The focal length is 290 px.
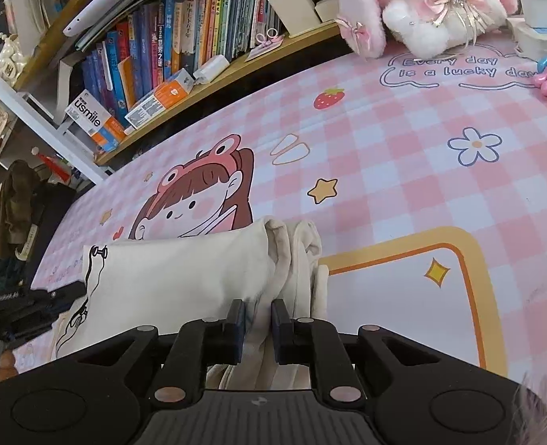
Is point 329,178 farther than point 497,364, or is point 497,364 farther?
point 329,178

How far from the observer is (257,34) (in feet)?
1.37

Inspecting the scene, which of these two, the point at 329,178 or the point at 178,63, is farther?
the point at 178,63

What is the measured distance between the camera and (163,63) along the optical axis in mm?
473

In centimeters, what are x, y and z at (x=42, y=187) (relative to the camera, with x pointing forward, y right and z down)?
(68.5, -68.0, -11.4)

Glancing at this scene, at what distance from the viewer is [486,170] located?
0.530 feet

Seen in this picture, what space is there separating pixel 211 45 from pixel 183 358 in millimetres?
521

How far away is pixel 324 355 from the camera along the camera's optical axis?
0.07 metres

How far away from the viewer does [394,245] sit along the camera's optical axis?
0.561 feet

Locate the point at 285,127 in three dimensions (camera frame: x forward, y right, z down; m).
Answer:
(0.315, 0.014, -0.103)

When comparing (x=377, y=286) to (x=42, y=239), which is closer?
(x=377, y=286)

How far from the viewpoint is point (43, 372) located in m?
0.05

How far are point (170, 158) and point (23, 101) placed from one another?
420 millimetres

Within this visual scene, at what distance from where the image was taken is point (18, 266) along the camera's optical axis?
1.990 ft

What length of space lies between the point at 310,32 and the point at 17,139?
860mm

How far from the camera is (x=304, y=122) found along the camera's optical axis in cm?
30.2

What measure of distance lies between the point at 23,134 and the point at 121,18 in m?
0.52

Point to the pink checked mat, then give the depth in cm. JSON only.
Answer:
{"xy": [406, 162], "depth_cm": 20.2}
